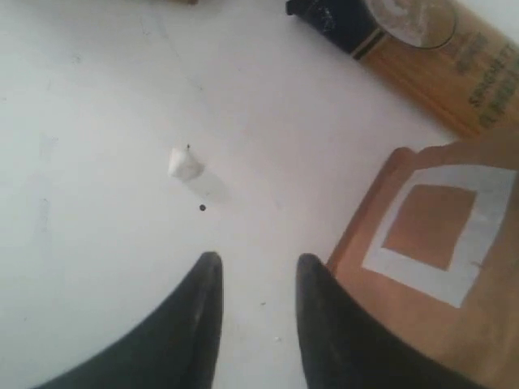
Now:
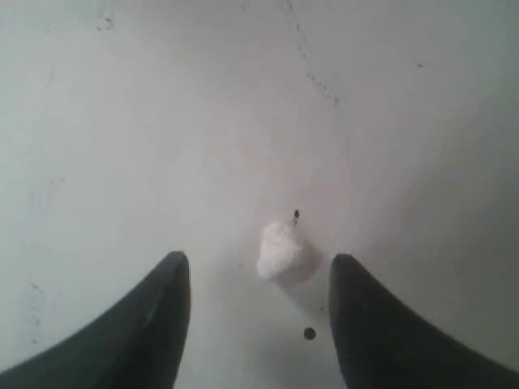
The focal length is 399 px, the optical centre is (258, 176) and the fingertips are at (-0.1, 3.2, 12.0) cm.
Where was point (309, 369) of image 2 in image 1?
[204, 226]
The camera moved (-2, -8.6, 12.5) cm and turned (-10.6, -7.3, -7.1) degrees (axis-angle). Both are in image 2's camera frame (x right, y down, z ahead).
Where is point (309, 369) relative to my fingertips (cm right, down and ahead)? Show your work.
Match in image 1: (204, 226)
Lens distortion: small
Corrected for the turn = (204, 226) rotated by (10.6, 7.3, 7.1) degrees = (254, 148)
Shift in y = 148 − 369 = -221 px
Pixels from centre = 148 − 176 = -28 px
Depth = (focal length × move down − pixels from centre × move ahead) / shift = (399 × (-8.6) − (-28) × 12.5) / (-221) = (-3431.4 − (-350)) / (-221) = -3081.4 / (-221) = 13.9 cm
Right of the camera = (x − centre x) × depth / focal length = (309 − 258) × 13.9 / 399 = 1.8 cm
Down from the camera = (y − centre y) × depth / focal length = (369 − 176) × 13.9 / 399 = 6.7 cm
Offset = (right, down, depth) − fingertips = (1.8, 6.7, 13.9) − (-0.1, 3.2, 12.0) = (1.9, 3.5, 1.9) cm
If I closed now, would that point be between the fingertips? no
